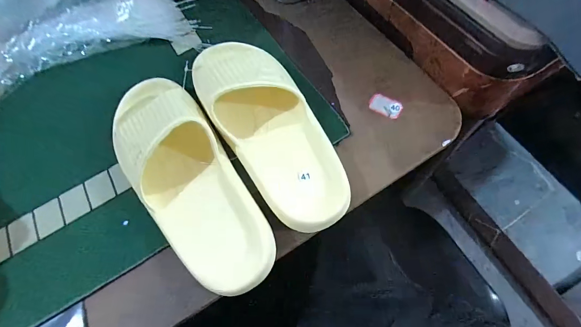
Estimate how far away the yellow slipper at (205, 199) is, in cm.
30.9
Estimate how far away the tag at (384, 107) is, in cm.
35.4
